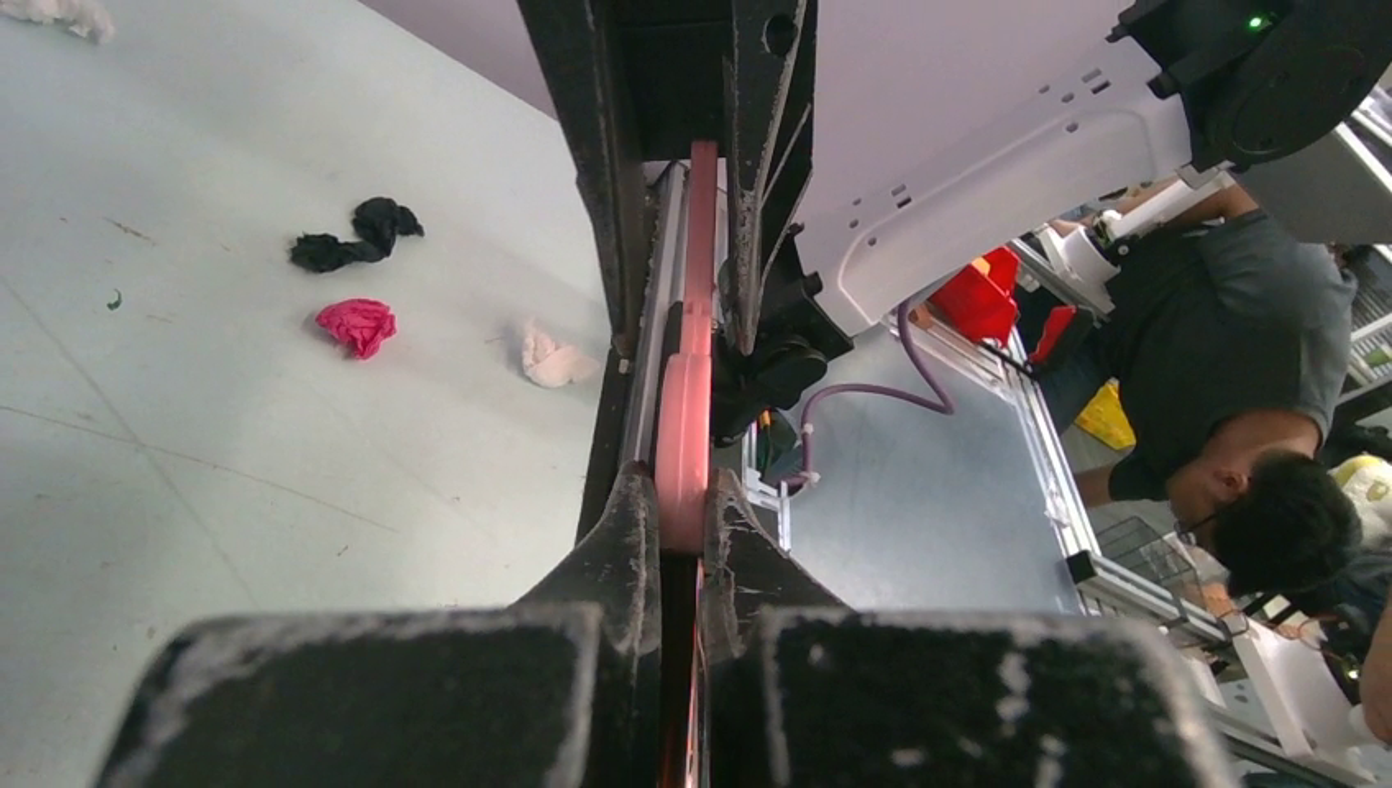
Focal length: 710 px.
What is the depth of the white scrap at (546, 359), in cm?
48.0
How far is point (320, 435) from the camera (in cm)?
35.4
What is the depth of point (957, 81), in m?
0.645
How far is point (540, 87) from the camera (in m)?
0.648
